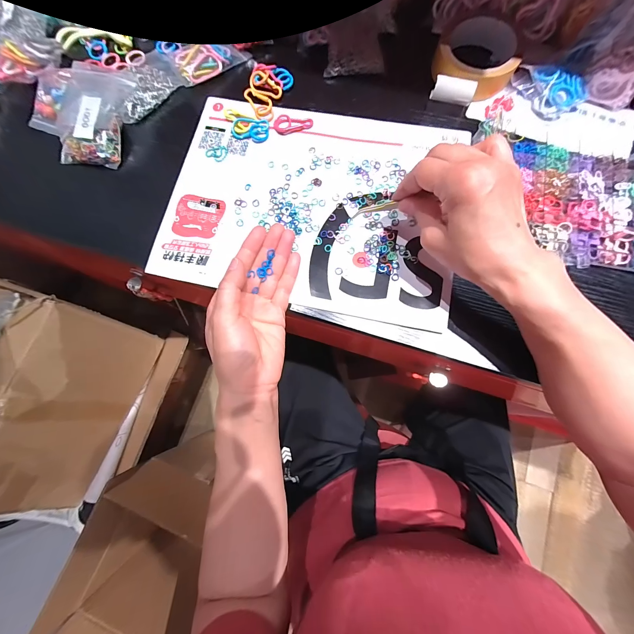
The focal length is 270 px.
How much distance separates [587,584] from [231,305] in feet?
4.243

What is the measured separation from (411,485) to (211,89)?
1.950 feet

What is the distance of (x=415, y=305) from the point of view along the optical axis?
0.284 metres

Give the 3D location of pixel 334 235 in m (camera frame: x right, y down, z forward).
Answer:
(0.020, -0.091, 0.303)

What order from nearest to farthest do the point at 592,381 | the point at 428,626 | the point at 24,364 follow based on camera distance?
the point at 428,626 < the point at 592,381 < the point at 24,364

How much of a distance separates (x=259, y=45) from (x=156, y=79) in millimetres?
139

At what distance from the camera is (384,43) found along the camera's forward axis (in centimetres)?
34.5

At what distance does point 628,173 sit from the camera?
0.984 feet

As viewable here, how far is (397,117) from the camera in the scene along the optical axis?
33.3 cm

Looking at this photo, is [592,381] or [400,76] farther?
[400,76]

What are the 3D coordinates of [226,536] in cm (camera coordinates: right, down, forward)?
(-8.3, 20.1, 25.0)

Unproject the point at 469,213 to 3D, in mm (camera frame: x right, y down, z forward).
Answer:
(111, -76, 200)

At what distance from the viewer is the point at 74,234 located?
1.063ft

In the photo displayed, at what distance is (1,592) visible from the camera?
65.7 cm

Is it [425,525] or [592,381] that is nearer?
[592,381]

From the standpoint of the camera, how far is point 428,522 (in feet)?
1.098

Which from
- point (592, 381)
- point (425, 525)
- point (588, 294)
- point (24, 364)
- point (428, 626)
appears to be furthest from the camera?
point (24, 364)

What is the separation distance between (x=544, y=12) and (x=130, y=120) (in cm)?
50.3

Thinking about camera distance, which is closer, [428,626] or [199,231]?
[428,626]

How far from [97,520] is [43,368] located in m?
0.317

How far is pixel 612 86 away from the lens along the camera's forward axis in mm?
310

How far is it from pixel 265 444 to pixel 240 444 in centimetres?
2.4

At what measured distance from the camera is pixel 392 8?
0.345 m
